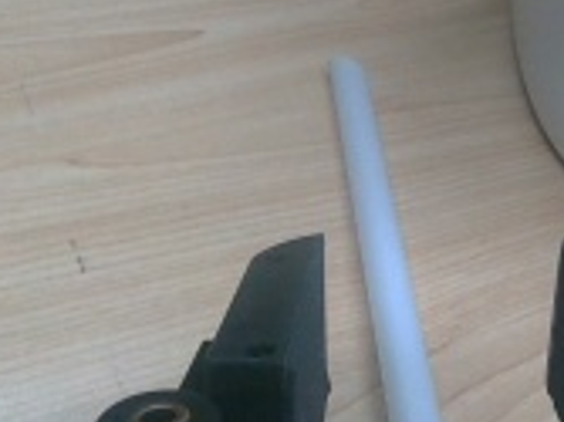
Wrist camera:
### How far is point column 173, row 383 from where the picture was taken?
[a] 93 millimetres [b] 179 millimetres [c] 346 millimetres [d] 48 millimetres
b

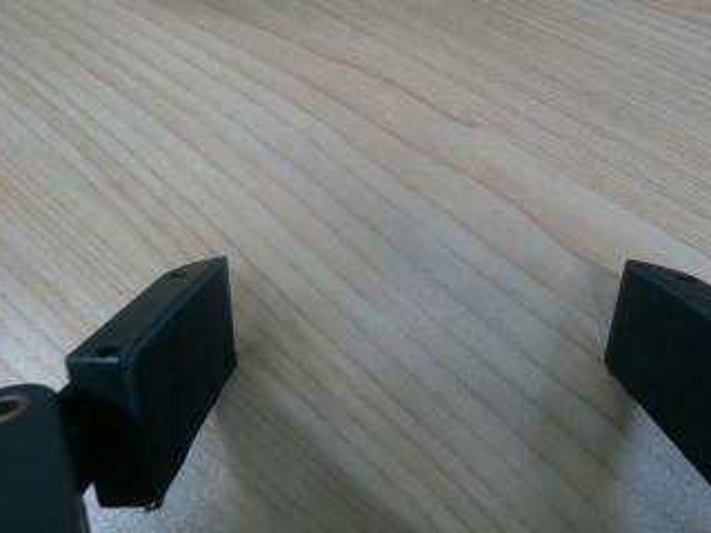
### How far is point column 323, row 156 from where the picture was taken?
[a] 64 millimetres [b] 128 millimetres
b

